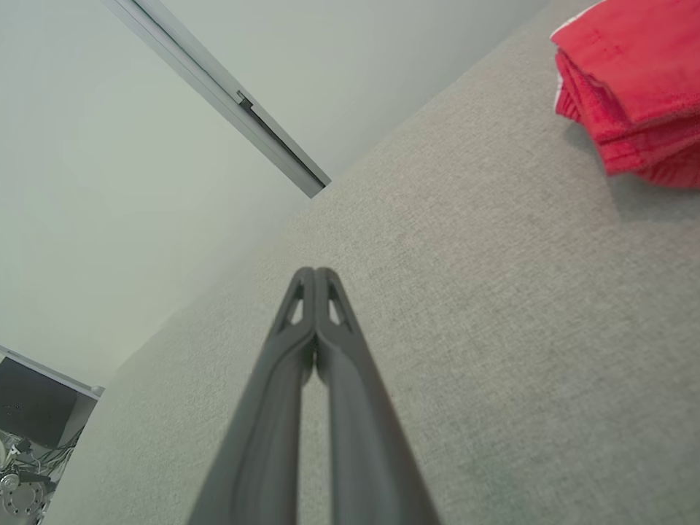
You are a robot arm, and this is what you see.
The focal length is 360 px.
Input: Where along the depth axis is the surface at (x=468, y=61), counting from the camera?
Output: In camera coordinates, the surface at (x=468, y=61) has a depth of 67 cm.
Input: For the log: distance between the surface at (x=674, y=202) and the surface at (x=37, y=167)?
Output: A straight line from the surface at (x=674, y=202) to the surface at (x=37, y=167) would be 98 cm long.
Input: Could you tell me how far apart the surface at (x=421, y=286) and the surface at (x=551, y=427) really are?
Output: The estimated distance from the surface at (x=551, y=427) to the surface at (x=421, y=286) is 11 cm.
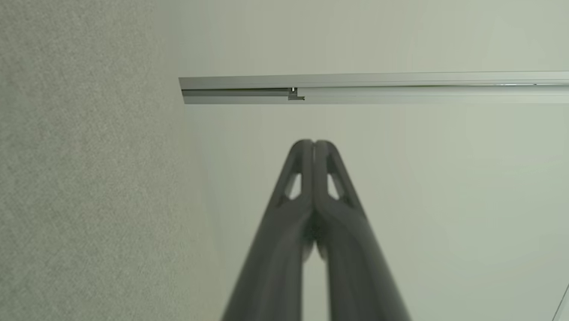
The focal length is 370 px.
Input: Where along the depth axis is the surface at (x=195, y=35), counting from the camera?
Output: In camera coordinates, the surface at (x=195, y=35) has a depth of 73 cm.
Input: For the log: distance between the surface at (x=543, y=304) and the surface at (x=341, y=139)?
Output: A straight line from the surface at (x=543, y=304) to the surface at (x=341, y=139) would be 88 cm long.
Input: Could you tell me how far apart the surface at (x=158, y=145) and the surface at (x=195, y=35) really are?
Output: The estimated distance from the surface at (x=195, y=35) to the surface at (x=158, y=145) is 42 cm.
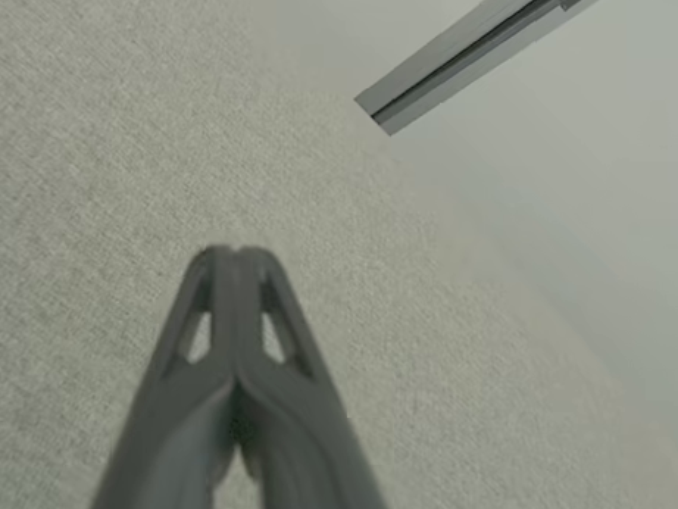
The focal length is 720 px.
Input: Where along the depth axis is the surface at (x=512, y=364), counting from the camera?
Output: In camera coordinates, the surface at (x=512, y=364) has a depth of 43 cm.
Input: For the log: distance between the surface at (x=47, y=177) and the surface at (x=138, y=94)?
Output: A straight line from the surface at (x=47, y=177) to the surface at (x=138, y=94) would be 7 cm long.
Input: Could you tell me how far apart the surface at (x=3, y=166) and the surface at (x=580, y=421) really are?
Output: The estimated distance from the surface at (x=580, y=421) to the surface at (x=3, y=166) is 38 cm.
